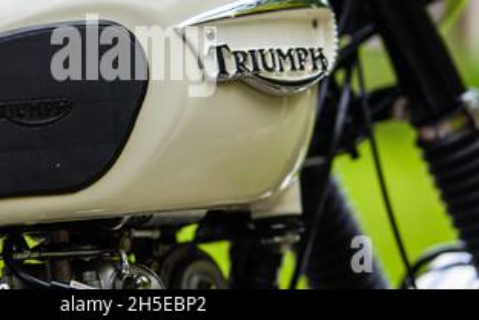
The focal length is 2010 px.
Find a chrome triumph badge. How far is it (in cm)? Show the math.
Pixel: (267, 40)
Edges: (188, 43), (336, 37)
Apparent span = √((336 − 188)² + (43 − 37)²) = 148 px
Real span ≈ 12.5 cm
Distance from the camera = focal length × real span / apparent span = 2010 × 12.5 / 148 = 169.8 cm
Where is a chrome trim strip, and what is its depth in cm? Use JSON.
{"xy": [263, 5], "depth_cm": 168.6}
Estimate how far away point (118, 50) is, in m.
1.612
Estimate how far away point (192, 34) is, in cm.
164.3
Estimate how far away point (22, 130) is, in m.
1.586
